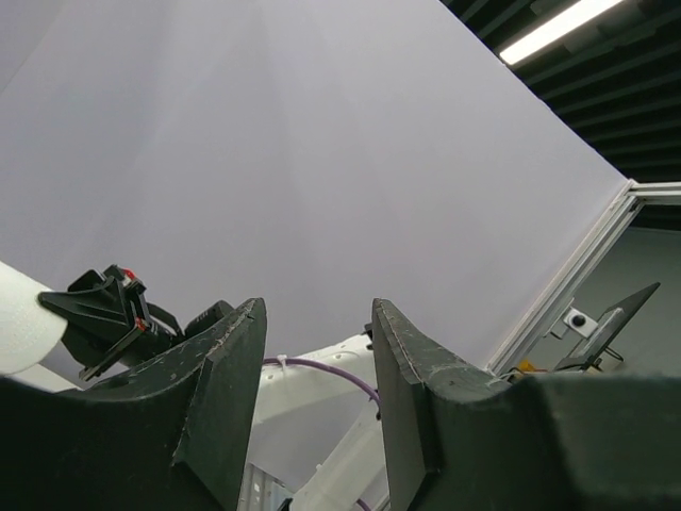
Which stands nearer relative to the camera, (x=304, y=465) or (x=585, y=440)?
(x=585, y=440)

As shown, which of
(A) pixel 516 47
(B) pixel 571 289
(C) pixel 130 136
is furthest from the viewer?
(A) pixel 516 47

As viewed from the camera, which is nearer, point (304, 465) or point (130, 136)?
point (130, 136)

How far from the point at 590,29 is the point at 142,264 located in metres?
2.447

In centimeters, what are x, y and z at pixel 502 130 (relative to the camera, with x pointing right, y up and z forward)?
(33.0, 25.0, 80.5)

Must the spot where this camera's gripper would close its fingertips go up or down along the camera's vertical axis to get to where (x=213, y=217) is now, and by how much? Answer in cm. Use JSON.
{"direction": "up", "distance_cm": 9.4}

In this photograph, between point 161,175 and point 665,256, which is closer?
point 161,175

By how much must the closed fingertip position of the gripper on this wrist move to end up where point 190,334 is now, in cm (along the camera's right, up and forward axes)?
(-15.9, -7.1, 33.5)

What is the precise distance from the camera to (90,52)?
70.3cm

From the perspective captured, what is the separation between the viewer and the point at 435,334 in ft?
2.785

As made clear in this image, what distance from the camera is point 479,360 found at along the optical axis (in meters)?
0.868

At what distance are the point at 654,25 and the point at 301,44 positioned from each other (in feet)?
6.490

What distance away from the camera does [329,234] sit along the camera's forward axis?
31.30 inches

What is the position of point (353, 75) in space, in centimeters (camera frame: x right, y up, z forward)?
(3.9, 33.6, 75.8)

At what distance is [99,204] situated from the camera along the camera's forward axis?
0.740 m

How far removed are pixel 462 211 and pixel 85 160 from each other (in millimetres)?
698

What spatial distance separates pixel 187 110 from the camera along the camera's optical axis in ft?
2.406

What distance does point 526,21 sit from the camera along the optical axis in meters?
2.380

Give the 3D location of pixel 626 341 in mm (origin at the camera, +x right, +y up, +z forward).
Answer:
(1986, -551, 2795)

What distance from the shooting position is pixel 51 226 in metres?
0.737

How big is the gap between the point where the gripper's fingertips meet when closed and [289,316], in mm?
672

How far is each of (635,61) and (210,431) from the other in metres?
2.714

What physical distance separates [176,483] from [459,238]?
806 mm

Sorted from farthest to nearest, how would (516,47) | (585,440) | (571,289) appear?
(516,47) → (571,289) → (585,440)

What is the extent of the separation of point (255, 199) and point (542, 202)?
56.6 centimetres

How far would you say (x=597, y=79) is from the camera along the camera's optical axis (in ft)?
7.587

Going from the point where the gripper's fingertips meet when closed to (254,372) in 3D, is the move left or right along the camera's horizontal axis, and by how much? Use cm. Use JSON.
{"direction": "left", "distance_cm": 1.9}
